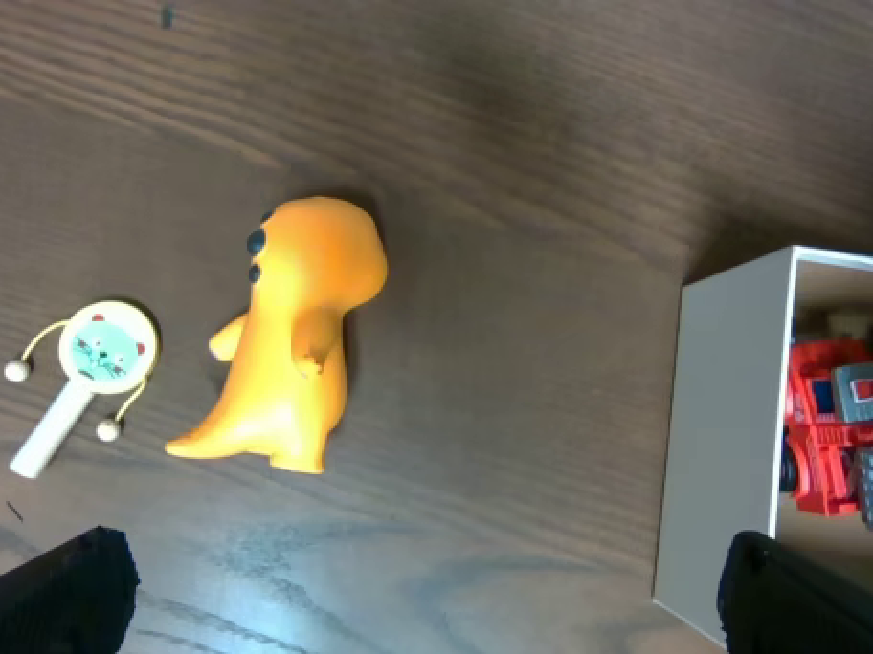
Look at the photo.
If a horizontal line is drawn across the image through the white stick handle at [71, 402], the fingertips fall below it.
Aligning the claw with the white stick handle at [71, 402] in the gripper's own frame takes 185 mm to the left and 100 mm down.
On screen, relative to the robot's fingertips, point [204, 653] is lower.
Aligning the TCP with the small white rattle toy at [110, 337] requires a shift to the left.
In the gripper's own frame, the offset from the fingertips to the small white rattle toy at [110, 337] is 167 mm to the left, 72 mm down and 231 mm forward.
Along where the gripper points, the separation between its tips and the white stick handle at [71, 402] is 210 mm.
